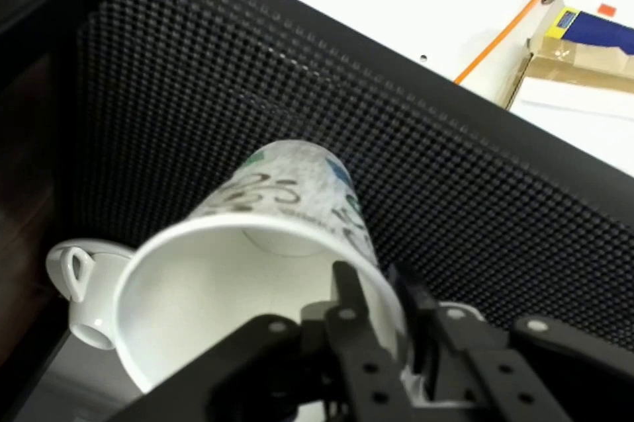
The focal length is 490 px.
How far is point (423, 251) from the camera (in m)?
0.261
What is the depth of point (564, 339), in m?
0.114
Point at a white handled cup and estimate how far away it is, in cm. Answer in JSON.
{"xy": [99, 290], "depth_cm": 32.4}
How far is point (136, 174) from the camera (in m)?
0.271
